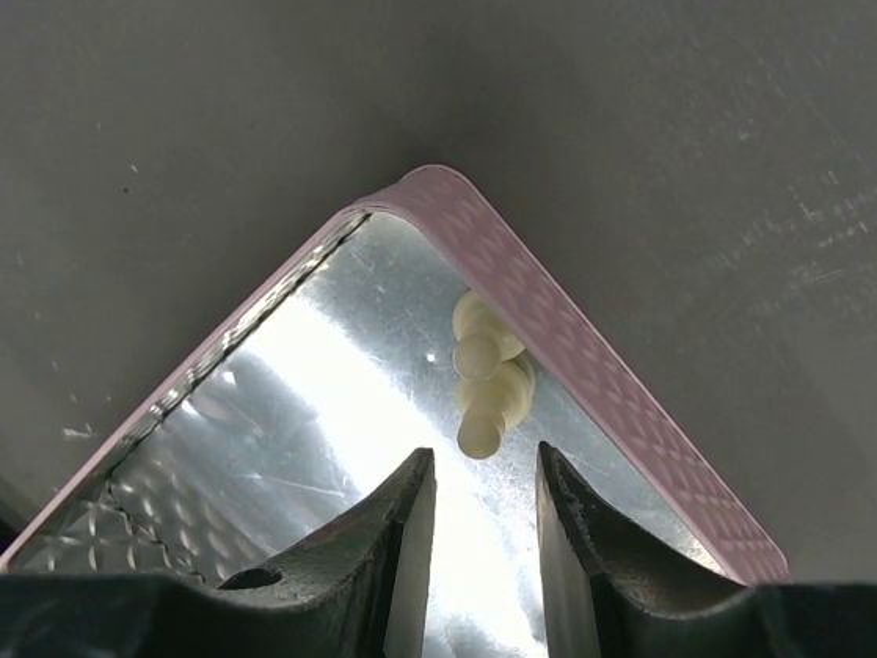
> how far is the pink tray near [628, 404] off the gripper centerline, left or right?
right by 3.5 centimeters
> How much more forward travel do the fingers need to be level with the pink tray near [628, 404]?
1.2 centimeters
